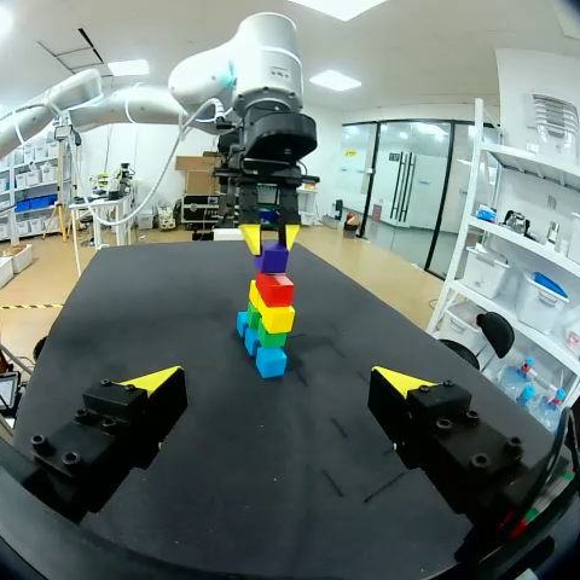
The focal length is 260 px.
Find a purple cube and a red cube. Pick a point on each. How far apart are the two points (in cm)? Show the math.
Purple cube: pixel (272, 262), depth ≈ 29.7 cm
Red cube: pixel (274, 286), depth ≈ 29.6 cm
Gap in the image plane ≈ 2.8 cm
Depth gap = 29.7 - 29.6 = 0.1 cm
Total distance = sqrt(gap in the image plane^2 + depth gap^2) = sqrt(2.8^2 + 0.1^2) = 2.8 cm
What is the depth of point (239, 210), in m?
0.284
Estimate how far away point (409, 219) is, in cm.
367.5
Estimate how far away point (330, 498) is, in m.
0.167
